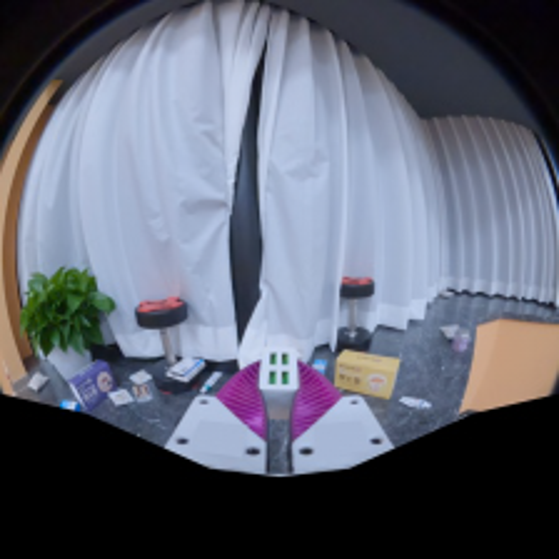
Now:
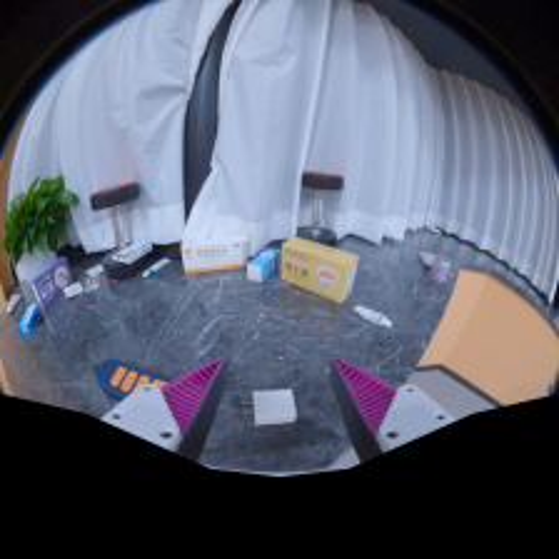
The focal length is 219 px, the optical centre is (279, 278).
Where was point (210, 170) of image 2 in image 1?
[261, 293]
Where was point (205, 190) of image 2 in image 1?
[257, 312]
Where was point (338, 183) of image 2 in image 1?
[371, 288]
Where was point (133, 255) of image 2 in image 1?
[190, 373]
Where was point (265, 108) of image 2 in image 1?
[308, 230]
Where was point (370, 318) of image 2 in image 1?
[414, 404]
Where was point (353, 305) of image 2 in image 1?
[398, 398]
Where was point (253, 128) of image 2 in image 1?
[298, 251]
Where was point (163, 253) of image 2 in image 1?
[215, 367]
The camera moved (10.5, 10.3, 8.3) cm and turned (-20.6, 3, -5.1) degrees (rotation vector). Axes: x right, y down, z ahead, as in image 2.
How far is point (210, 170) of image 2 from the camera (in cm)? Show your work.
In image 1: (261, 293)
Lens distortion: too large to triangulate
Depth by eye ≈ 52.7 cm
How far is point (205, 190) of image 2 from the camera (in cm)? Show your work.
In image 1: (257, 312)
Lens distortion: too large to triangulate
Depth by eye ≈ 54.1 cm
